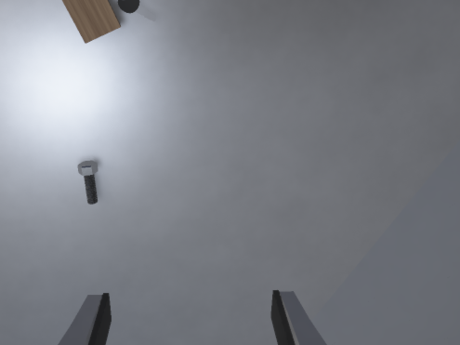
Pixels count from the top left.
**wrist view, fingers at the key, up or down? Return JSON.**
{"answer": "up"}

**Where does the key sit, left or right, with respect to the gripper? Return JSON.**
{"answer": "left"}

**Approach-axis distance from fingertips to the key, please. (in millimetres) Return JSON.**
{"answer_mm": 312}

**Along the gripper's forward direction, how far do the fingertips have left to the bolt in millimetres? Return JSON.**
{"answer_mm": 289}

